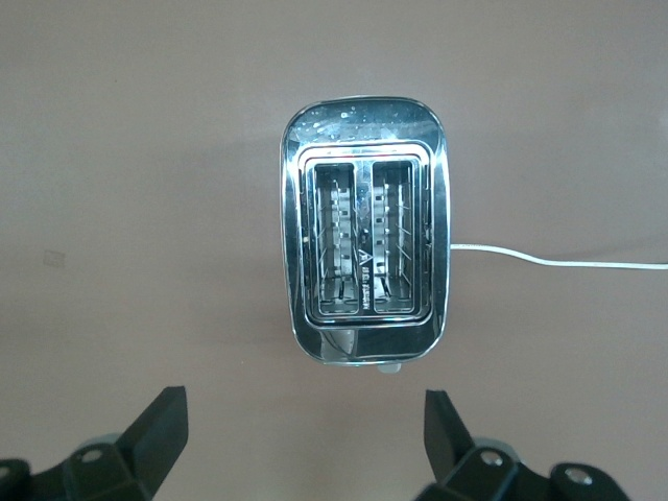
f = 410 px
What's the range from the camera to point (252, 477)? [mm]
approx. 613 mm

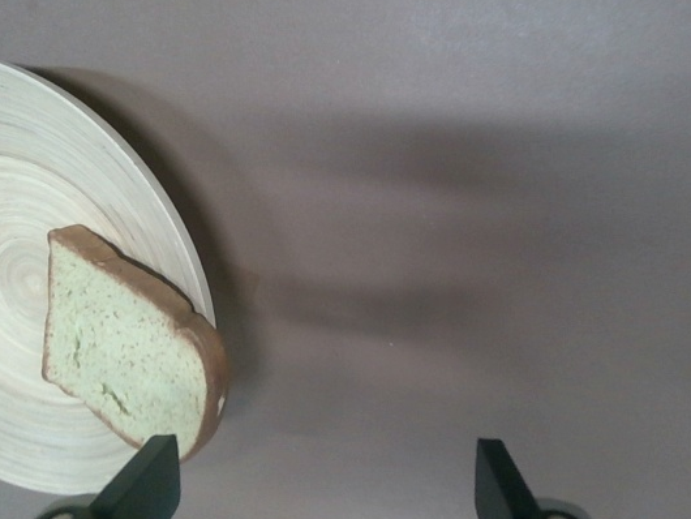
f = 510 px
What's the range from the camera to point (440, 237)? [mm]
approx. 288 mm

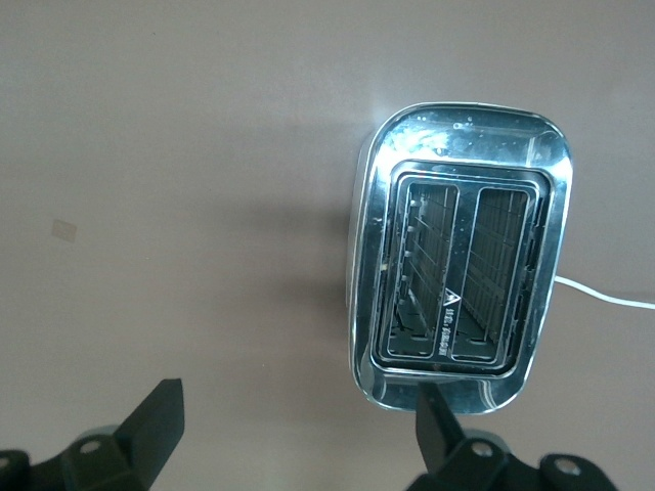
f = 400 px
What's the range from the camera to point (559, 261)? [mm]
approx. 488 mm

